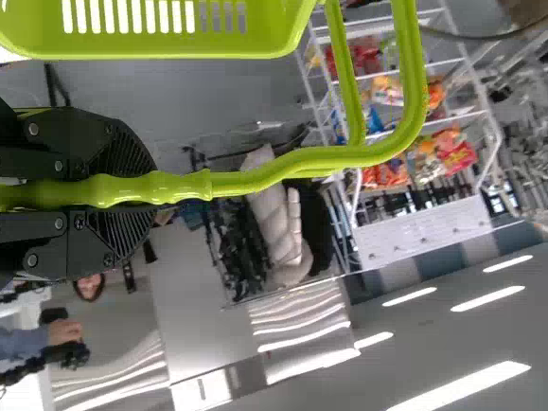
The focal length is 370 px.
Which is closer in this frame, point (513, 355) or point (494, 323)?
point (513, 355)

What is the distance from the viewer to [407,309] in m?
6.878

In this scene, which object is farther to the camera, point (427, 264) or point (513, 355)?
point (427, 264)

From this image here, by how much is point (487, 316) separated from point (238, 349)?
10.984 ft

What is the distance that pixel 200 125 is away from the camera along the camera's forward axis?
313.9 cm

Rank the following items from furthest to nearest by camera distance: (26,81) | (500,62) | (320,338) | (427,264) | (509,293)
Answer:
(427,264) > (509,293) > (320,338) > (500,62) > (26,81)

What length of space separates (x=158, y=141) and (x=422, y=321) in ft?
15.726

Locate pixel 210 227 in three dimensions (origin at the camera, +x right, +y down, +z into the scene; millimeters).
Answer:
(-638, 222, 3754)

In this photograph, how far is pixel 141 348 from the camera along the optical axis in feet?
11.822

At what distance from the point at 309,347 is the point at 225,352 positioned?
1.439 m

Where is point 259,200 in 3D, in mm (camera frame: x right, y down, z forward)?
(-134, -51, 3514)

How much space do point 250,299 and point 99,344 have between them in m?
1.496

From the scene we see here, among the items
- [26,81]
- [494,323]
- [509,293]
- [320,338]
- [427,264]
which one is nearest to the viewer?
[26,81]

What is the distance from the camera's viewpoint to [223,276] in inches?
138.07

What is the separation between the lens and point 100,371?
348.8 cm

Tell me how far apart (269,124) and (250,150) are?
0.587 metres

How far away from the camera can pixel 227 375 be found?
3687 mm

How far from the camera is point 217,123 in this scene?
320.0 cm

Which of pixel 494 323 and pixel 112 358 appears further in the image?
pixel 494 323

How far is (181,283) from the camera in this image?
4.918 meters

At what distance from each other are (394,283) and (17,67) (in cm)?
894.5

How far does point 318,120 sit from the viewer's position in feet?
5.951

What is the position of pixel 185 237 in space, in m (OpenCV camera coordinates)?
(-1.195, 0.424, 5.003)
